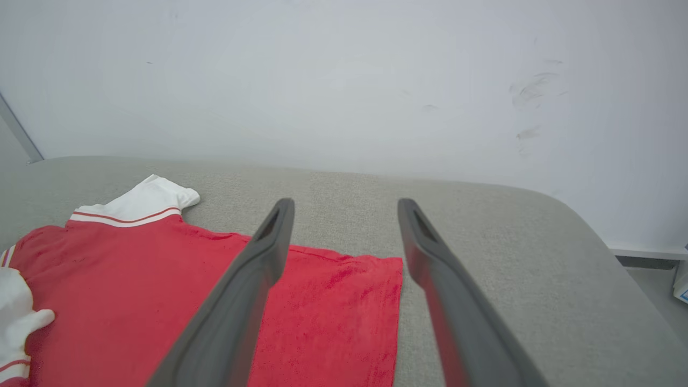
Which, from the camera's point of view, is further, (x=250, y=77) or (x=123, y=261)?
(x=250, y=77)

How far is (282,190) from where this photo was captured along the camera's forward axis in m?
0.408

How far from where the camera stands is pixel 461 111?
1.786 ft

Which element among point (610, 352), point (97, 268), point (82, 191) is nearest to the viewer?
point (610, 352)

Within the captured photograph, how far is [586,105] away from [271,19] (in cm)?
64.2

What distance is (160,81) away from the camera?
2.065 ft

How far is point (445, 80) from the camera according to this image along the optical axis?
1.702ft

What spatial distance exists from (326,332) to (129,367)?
16.1 centimetres

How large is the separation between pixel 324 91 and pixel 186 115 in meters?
0.377

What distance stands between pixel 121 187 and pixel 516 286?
0.578 metres

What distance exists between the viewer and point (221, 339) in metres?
0.057

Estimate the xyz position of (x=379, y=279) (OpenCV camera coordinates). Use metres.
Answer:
(0.037, 0.090, 0.259)

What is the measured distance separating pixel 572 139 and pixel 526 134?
3.72 inches

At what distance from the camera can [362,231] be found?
323 millimetres

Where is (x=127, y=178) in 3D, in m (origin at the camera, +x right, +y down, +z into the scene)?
(-0.382, -0.019, 0.453)

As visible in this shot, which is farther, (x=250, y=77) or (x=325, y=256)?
(x=250, y=77)

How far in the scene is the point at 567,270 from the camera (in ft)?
0.923

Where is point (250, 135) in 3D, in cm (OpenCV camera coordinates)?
(-23.4, -13.8, 66.6)

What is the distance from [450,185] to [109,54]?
838 mm

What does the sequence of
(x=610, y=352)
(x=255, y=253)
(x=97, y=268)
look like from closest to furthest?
(x=255, y=253), (x=610, y=352), (x=97, y=268)

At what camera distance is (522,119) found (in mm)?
530

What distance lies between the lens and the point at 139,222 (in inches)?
13.41

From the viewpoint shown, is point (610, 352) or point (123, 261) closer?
point (610, 352)
